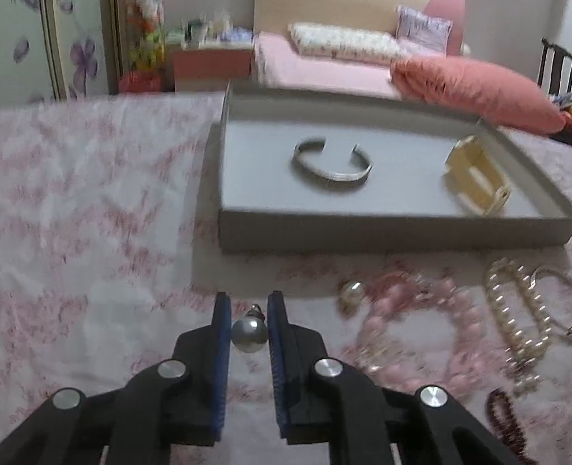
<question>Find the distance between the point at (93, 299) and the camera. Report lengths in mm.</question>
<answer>Around 170 mm</answer>
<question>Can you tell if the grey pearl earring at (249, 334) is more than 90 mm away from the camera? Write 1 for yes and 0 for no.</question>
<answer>1</answer>
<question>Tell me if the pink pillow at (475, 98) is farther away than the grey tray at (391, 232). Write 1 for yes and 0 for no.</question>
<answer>1</answer>
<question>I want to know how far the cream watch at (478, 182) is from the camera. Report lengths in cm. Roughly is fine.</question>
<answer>Around 26 cm</answer>
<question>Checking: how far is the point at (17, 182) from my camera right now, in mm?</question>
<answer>Around 234 mm</answer>
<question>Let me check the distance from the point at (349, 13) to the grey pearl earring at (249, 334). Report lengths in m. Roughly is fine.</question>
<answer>Around 2.27 m</answer>
